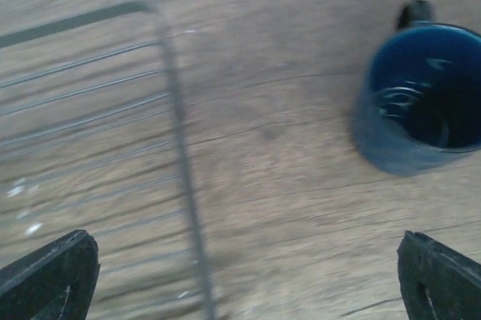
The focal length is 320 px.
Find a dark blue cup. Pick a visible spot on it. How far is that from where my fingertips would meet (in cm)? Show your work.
Where the fingertips would meet: pixel (248, 251), depth: about 9.5 cm
Dark blue cup: pixel (432, 106), depth: about 26.8 cm
Ahead = object depth - fingertip depth = 26.8 - 9.5 = 17.3 cm
Right of the fingertips: about 15.7 cm
Down from the fingertips: about -5.8 cm
Distance = sqrt(ahead^2 + right^2 + down^2) = sqrt(17.3^2 + 15.7^2 + (-5.8)^2) = 24.1 cm
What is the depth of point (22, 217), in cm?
29.4
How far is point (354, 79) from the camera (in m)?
0.297
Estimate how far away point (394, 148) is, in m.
0.209
